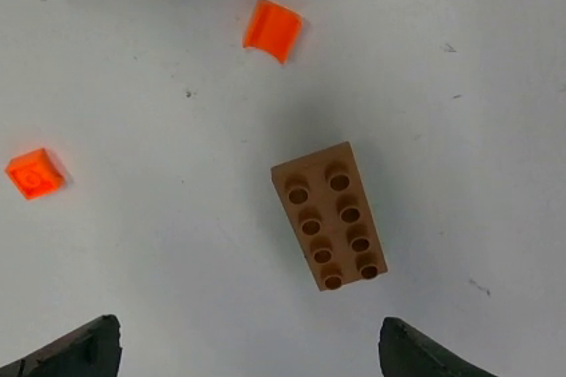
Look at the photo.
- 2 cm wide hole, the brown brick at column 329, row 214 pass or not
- nope
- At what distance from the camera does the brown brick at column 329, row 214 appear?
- The brown brick at column 329, row 214 sits about 20.8 cm away.
